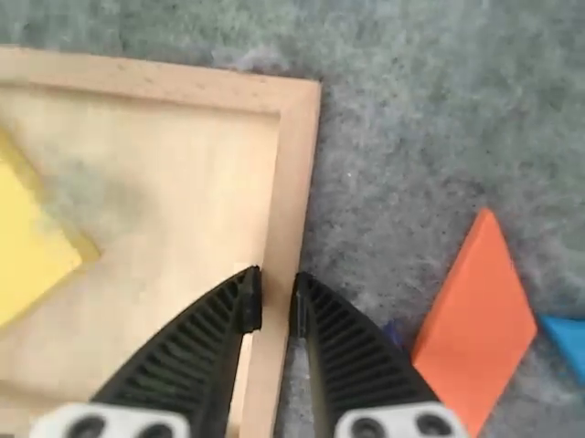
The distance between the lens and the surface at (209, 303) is 10.3 centimeters.
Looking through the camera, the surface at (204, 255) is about 12.5 centimeters away.
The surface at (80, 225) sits 12.7 centimeters from the camera.
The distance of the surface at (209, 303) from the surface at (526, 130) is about 9.6 centimeters.
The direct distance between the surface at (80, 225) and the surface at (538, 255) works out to 13.5 centimeters.
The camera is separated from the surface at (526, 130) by 11.2 centimeters.
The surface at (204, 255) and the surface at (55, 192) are 5.0 centimeters apart.
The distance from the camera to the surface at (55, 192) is 12.7 centimeters.
